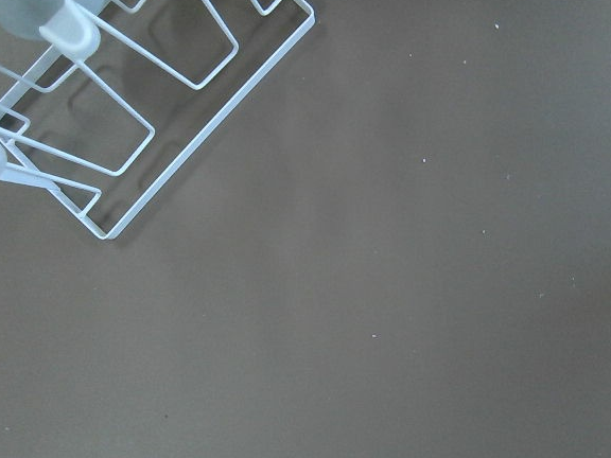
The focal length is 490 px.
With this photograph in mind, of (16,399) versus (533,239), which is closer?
(533,239)

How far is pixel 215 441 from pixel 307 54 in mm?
293

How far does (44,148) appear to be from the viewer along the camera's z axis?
0.926ft

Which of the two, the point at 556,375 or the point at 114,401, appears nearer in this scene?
the point at 556,375

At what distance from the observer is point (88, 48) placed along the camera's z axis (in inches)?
8.51

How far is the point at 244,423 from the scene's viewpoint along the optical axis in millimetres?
364

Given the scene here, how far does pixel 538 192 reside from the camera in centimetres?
34.9

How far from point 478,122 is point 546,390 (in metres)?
0.197

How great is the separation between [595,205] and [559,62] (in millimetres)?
106

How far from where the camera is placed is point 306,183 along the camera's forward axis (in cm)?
36.3

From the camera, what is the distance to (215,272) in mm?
367

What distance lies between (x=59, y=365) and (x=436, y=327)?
0.925ft

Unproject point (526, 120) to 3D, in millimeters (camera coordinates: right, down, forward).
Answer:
(159, -78, 351)

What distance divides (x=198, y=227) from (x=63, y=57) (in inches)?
6.60

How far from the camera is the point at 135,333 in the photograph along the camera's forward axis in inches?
14.62

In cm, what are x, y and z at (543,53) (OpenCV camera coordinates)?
(17.1, -12.6, 35.0)

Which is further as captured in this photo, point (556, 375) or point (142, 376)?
point (142, 376)

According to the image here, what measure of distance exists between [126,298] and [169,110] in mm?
144

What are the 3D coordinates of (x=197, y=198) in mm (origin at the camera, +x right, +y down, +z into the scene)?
(-80, -23, 369)

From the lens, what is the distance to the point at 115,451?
0.371 m

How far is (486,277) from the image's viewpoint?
13.83 inches
